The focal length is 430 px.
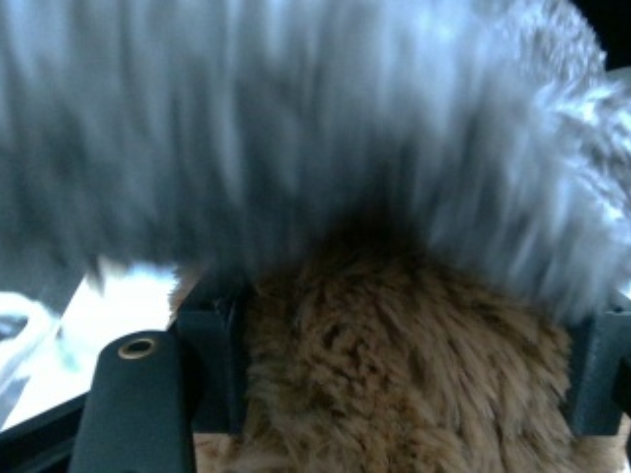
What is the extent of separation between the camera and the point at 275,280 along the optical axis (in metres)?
0.08

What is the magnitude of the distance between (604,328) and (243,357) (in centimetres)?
6.6

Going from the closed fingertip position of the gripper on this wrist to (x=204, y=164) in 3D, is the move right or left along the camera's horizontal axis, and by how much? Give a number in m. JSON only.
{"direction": "left", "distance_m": 0.036}

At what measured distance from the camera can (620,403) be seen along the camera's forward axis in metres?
0.07

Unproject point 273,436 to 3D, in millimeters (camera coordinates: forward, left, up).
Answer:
(80, 8, -37)

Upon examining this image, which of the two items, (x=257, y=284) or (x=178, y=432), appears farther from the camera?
(x=257, y=284)

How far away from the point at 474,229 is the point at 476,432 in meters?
0.04

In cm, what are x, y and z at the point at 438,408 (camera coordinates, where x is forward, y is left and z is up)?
(7.6, -2.2, -3.1)

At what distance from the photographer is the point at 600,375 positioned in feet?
0.24

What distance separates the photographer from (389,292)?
79 millimetres

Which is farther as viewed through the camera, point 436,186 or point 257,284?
point 257,284

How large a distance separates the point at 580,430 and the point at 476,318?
2.8 cm

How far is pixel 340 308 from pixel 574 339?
0.142 ft

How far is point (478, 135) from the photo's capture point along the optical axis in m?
0.06

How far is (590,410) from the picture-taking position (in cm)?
7.3

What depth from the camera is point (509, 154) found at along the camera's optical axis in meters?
0.06

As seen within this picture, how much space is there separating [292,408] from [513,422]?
40mm

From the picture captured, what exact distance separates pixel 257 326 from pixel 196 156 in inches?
1.43

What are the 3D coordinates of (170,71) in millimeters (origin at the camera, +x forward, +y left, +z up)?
(56, 18, 21)

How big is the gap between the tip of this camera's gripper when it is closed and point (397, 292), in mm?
34

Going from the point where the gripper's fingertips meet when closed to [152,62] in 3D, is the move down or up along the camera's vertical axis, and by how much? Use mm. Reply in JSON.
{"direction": "up", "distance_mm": 30}

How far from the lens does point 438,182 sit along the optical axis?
64 millimetres

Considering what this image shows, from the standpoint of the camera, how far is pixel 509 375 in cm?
7.5

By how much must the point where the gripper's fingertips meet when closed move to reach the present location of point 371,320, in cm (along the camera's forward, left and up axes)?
(-3.3, 0.9, -0.8)
